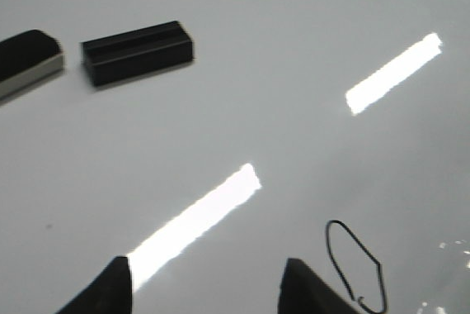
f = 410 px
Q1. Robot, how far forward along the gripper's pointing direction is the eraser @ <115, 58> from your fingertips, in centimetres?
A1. Approximately 37.2 cm.

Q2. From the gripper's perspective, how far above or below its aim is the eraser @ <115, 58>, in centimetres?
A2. 3.0 cm up.

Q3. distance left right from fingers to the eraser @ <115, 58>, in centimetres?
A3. 9.5 cm left.

